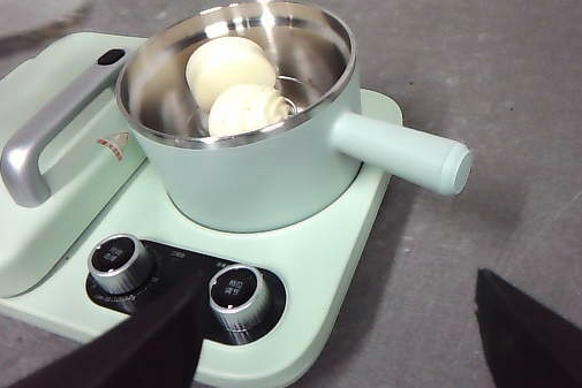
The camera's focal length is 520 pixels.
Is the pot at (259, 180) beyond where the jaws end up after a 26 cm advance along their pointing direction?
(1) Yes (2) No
(2)
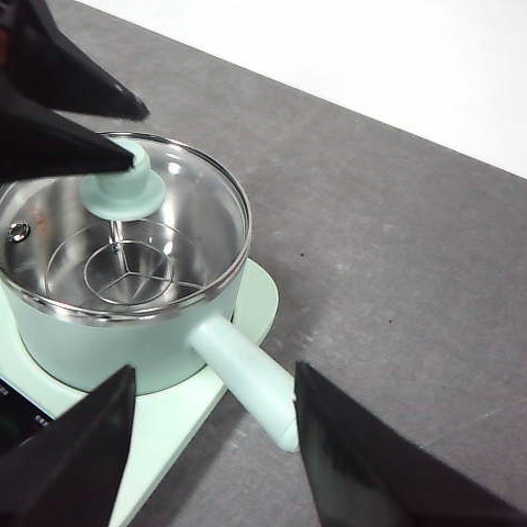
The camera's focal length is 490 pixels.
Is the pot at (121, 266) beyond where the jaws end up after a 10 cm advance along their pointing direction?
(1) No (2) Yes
(2)
